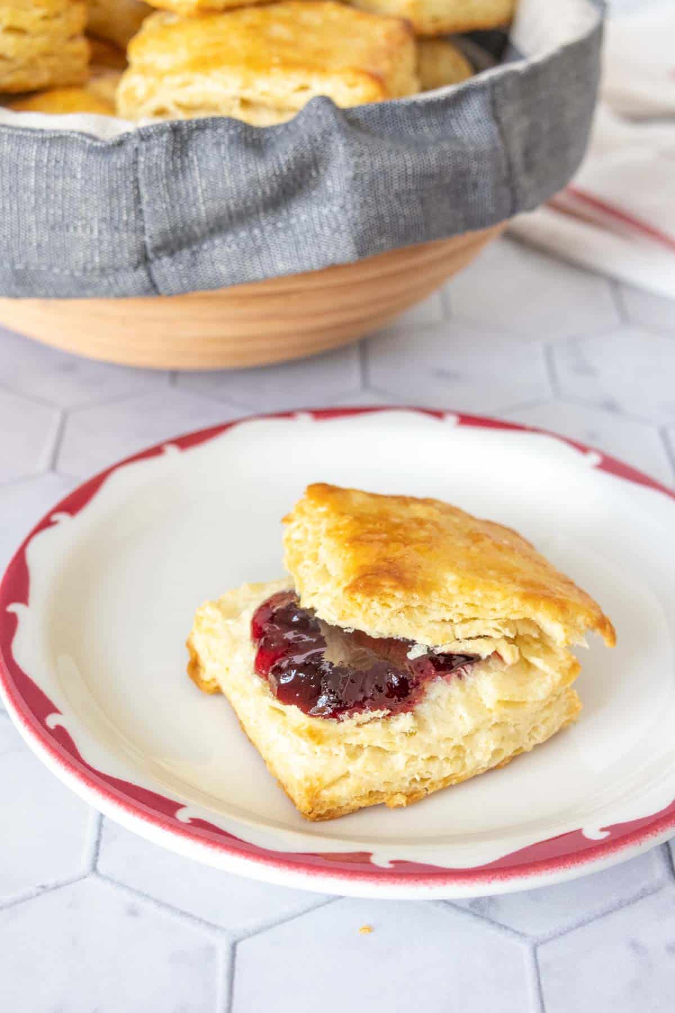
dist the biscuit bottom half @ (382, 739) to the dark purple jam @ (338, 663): 1.9 centimetres
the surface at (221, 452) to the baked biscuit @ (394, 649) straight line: 11.6 centimetres
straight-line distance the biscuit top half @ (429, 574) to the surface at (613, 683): 5.7 centimetres
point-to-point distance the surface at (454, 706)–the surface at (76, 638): 9.7 centimetres
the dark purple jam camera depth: 36.2 centimetres
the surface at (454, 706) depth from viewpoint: 36.5 centimetres
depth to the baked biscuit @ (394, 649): 36.7 centimetres
